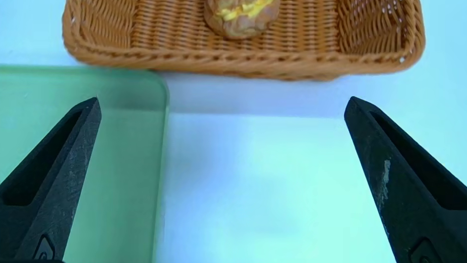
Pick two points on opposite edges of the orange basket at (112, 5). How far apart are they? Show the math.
True size ≈ 29.3 cm
Opposite edges: (64, 10), (421, 10)
Size in the image = 421 − 64 = 357 px
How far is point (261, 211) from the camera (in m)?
0.297
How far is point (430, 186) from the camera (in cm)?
8.1
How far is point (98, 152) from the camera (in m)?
0.320
